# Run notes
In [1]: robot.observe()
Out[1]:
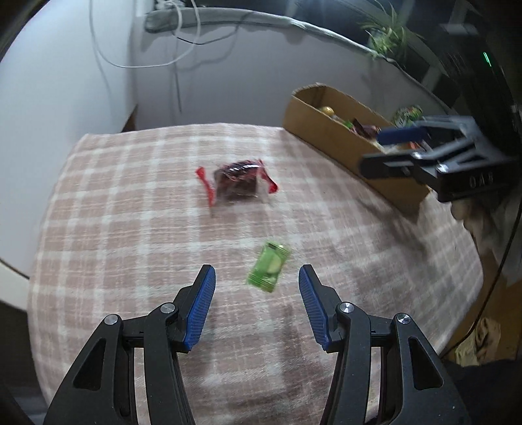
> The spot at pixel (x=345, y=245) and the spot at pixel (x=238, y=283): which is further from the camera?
the spot at pixel (x=345, y=245)
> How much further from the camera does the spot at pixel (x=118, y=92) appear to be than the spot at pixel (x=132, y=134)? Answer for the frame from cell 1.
0.12 meters
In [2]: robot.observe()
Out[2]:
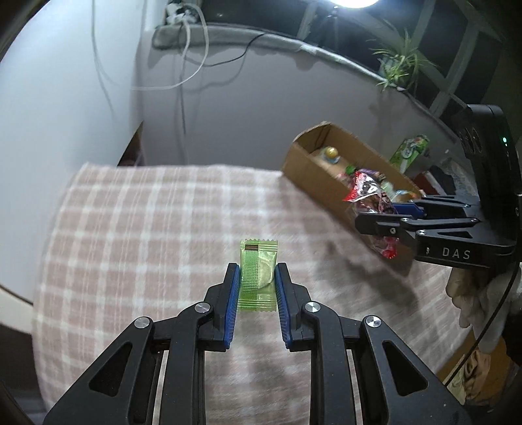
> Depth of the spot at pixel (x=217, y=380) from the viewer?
0.14 meters
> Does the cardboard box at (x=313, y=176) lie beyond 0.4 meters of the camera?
no
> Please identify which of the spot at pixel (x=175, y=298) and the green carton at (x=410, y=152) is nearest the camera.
the spot at pixel (x=175, y=298)
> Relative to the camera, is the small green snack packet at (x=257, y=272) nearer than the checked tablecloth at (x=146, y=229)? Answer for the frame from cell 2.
yes
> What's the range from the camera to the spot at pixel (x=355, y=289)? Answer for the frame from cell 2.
0.23 meters
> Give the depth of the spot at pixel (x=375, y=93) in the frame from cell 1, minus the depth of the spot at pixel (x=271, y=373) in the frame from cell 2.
0.48 meters
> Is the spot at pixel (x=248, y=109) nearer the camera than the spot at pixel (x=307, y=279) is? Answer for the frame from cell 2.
no
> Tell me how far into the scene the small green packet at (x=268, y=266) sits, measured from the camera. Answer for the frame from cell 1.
0.17 meters
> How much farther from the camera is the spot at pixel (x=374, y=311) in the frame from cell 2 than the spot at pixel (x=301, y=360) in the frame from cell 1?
0.08 meters
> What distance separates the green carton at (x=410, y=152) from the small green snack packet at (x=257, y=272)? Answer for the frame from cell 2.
0.99 meters
